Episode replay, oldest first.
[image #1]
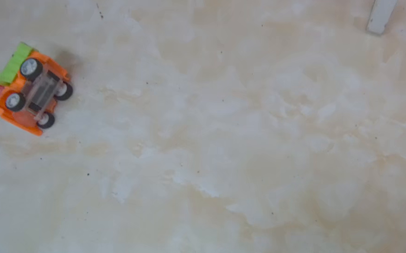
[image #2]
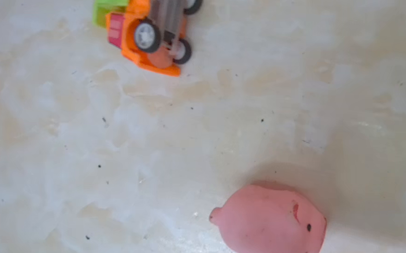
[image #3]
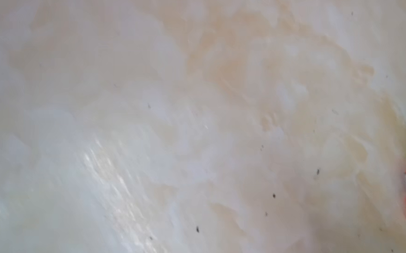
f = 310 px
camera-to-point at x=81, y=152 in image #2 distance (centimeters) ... 19
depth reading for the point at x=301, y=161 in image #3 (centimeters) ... 14
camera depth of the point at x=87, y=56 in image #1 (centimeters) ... 26
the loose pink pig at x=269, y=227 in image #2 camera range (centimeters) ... 12
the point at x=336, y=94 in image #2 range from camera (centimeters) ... 13
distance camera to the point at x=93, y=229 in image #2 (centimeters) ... 19
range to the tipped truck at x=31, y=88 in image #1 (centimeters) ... 23
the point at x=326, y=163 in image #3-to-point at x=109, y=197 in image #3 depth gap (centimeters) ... 2
